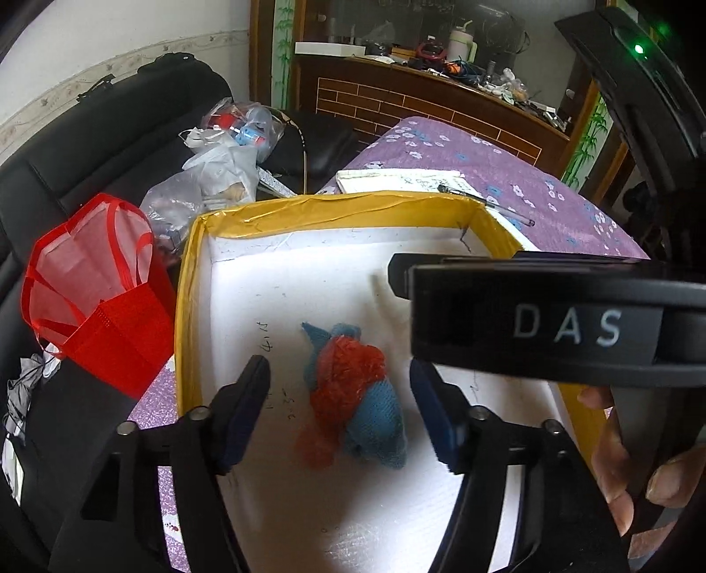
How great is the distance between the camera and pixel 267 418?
127mm

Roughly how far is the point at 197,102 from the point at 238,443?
3.770 ft

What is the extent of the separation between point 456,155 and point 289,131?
29.16 inches

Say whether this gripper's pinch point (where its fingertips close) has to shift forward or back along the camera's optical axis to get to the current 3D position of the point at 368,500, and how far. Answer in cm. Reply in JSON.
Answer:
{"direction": "back", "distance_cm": 2.4}

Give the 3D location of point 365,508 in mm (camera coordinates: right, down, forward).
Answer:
(14, 111, 104)

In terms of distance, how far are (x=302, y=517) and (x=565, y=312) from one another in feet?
0.45

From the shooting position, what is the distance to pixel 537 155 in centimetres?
78.1

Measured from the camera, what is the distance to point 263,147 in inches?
31.77

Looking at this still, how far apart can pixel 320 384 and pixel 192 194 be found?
1.987ft

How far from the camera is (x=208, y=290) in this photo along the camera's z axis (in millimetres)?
160

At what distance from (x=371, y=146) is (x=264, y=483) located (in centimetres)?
39.9

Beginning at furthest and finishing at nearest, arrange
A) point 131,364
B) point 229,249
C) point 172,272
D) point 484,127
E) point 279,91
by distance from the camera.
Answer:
1. point 279,91
2. point 484,127
3. point 172,272
4. point 131,364
5. point 229,249

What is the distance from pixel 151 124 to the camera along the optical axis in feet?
2.07

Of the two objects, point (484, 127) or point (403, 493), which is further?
point (484, 127)

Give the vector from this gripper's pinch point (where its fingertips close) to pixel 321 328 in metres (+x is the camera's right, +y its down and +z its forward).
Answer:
(-0.010, -0.011, 0.030)

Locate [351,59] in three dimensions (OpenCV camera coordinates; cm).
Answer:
(4.9, -91.7, 79.9)

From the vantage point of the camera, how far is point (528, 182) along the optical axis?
1.236ft

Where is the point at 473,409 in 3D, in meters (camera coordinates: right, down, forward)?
(0.042, 0.038, 0.072)

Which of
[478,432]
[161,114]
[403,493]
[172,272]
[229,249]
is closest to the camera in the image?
[478,432]

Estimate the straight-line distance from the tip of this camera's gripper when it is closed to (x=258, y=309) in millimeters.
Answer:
63

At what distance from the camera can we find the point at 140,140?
0.62 m

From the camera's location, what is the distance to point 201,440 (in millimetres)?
60

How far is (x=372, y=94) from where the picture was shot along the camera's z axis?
879mm

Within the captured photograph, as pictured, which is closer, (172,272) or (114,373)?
(114,373)

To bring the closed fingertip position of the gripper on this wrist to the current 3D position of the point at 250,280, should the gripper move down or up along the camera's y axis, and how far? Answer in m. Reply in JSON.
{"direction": "up", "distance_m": 0.040}

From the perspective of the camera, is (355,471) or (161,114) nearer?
(355,471)

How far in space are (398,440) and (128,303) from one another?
0.966 ft
